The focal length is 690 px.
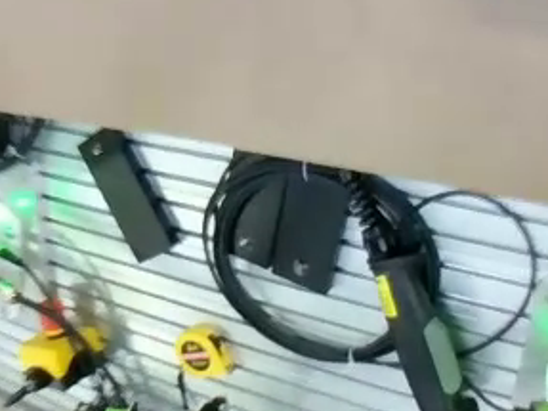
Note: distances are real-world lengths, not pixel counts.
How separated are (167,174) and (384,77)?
0.35 meters

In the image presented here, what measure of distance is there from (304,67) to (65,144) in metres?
0.42

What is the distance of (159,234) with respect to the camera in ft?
2.39

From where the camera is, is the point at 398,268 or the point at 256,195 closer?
the point at 398,268

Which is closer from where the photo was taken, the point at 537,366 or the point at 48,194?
the point at 537,366

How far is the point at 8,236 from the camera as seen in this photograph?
81.5cm

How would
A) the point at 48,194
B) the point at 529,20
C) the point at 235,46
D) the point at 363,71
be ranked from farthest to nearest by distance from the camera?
the point at 48,194 → the point at 235,46 → the point at 363,71 → the point at 529,20

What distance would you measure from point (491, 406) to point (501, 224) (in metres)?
0.16

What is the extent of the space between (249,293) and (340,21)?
1.182ft

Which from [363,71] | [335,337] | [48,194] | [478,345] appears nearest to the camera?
[363,71]

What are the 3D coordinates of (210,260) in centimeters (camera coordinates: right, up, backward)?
(-6.5, -5.6, -70.2)

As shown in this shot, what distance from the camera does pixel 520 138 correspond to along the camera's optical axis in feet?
1.27

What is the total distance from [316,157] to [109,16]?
0.635 ft

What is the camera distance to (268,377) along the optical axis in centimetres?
73.7

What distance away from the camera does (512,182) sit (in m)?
0.40

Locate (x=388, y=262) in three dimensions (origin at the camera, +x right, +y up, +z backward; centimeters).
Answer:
(9.6, -4.8, -57.1)

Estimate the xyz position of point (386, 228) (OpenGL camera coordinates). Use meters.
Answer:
(0.097, -0.020, -0.592)

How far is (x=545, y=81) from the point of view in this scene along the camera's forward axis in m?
0.37

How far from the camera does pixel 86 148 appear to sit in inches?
28.61

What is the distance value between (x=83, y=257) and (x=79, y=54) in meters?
0.35

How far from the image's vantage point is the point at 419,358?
0.59m

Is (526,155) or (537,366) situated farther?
(537,366)

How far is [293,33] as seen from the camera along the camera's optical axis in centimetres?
43.4
